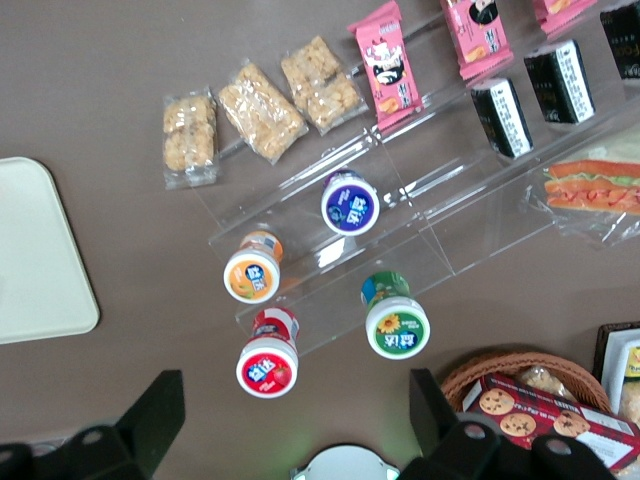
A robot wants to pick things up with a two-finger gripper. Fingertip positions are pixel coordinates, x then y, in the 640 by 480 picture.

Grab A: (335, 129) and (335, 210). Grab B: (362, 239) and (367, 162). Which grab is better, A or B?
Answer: B

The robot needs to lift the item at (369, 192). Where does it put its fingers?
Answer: [[312, 212], [383, 188]]

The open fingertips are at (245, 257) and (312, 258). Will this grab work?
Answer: No

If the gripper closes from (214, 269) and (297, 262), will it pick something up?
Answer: Yes

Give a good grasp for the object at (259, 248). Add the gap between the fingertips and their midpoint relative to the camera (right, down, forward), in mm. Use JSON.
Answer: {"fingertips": [[222, 253], [289, 280]], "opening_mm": 77, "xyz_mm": [-73, 29, 412]}

